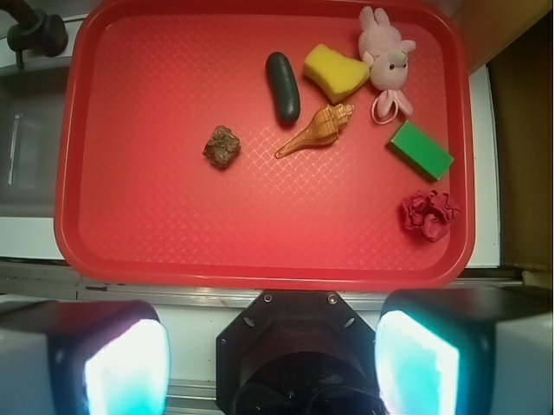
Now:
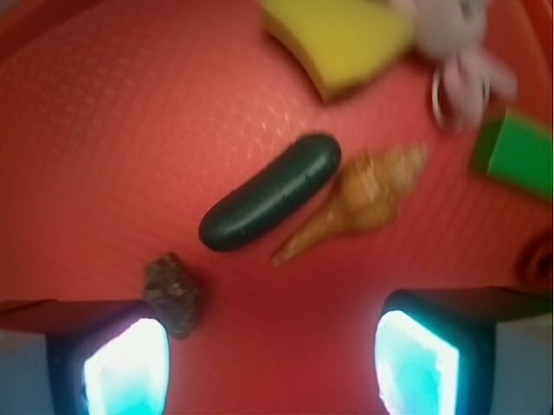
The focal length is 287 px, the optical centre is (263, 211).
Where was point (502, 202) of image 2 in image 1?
[398, 167]
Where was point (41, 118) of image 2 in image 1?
[197, 54]
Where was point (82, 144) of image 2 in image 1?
[211, 72]
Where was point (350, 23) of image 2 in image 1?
[342, 60]
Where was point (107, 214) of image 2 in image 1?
[207, 105]
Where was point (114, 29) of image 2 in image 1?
[246, 33]
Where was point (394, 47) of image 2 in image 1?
[357, 73]
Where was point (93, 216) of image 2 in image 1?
[200, 104]
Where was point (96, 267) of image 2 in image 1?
[189, 127]
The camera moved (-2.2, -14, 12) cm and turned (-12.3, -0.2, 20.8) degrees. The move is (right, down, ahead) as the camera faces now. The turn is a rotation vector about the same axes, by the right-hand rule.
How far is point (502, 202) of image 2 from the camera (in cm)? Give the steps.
Match in image 1: (398, 167)
Lens distortion: too large to triangulate
Depth ~ 13.7 cm
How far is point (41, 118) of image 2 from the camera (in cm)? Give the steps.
Match in image 1: (197, 54)
Lens distortion: too large to triangulate
Depth ~ 13.3 cm
